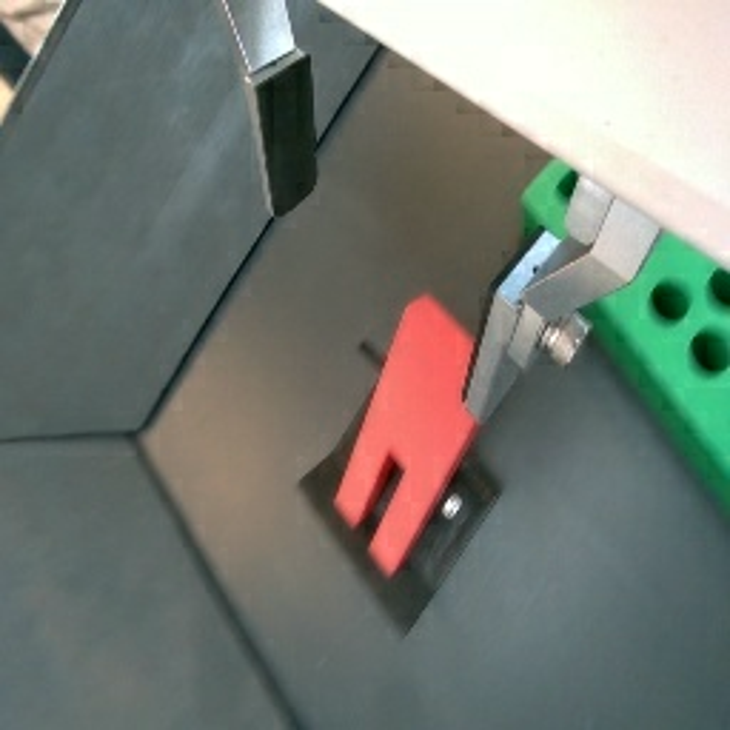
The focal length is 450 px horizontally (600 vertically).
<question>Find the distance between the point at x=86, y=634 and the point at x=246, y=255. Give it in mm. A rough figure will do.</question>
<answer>approx. 286 mm</answer>
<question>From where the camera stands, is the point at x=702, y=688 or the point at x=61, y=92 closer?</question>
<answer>the point at x=702, y=688</answer>
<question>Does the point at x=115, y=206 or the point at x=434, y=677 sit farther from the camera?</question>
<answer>the point at x=115, y=206</answer>
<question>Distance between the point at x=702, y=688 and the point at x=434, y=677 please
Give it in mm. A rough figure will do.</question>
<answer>approx. 174 mm</answer>
